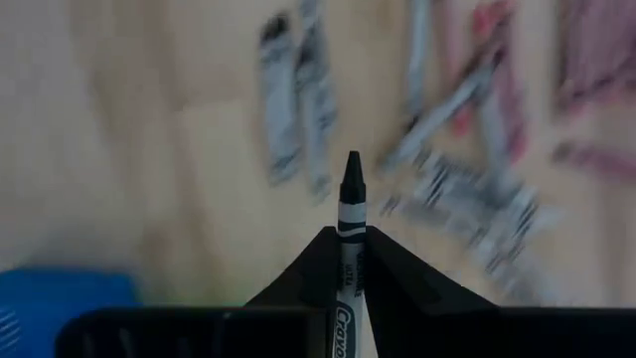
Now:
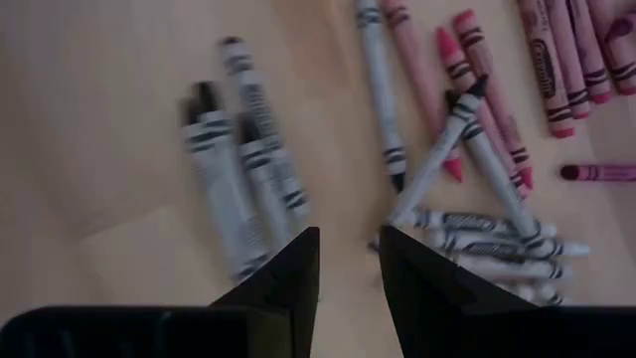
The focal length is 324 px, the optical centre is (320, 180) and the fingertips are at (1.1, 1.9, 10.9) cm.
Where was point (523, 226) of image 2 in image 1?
[504, 183]
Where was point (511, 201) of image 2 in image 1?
[499, 161]
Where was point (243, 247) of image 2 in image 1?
[283, 144]
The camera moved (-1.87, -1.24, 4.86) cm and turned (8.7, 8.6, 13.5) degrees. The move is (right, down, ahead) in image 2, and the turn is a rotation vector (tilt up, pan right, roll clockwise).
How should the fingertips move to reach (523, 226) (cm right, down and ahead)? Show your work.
In image 1: (504, 183)
Lens distortion: small
Corrected for the turn = (504, 183) rotated by (-8.7, -8.6, -13.5) degrees = (447, 195)
Shift in x = 447 - 523 = -76 px
Pixels from centre = 447 - 320 = 127 px
Depth = (focal length × move right - pixels from centre × move ahead) / shift = (324 × (-1.87) - 127 × 4.86) / (-76) = (-605.88 - 617.22) / (-76) = -1223.1 / (-76) = 16.1 cm
Right of the camera = (x - centre x) × depth / focal length = (523 - 320) × 16.1 / 324 = 10.1 cm
Down from the camera = (y - centre y) × depth / focal length = (226 - 180) × 16.1 / 324 = 2.3 cm
Offset = (right, down, depth) - fingertips = (10.1, 2.3, 16.1) - (1.1, 1.9, 10.9) = (9.0, 0.4, 5.2) cm
Between the fingers? no
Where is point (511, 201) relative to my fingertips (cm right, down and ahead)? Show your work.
In image 1: (499, 161)
Lens distortion: small
Corrected for the turn = (499, 161) rotated by (-8.7, -8.6, -13.5) degrees = (436, 177)
Shift in x = 436 - 511 = -75 px
Pixels from centre = 436 - 320 = 116 px
Depth = (focal length × move right - pixels from centre × move ahead) / shift = (324 × (-1.87) - 116 × 4.86) / (-75) = (-605.88 - 563.76) / (-75) = -1169.64 / (-75) = 15.6 cm
Right of the camera = (x - centre x) × depth / focal length = (511 - 320) × 15.6 / 324 = 9.2 cm
Down from the camera = (y - centre y) × depth / focal length = (201 - 180) × 15.6 / 324 = 1.0 cm
Offset = (right, down, depth) - fingertips = (9.2, 1.0, 15.6) - (1.1, 1.9, 10.9) = (8.1, -0.9, 4.7) cm
Between the fingers? no
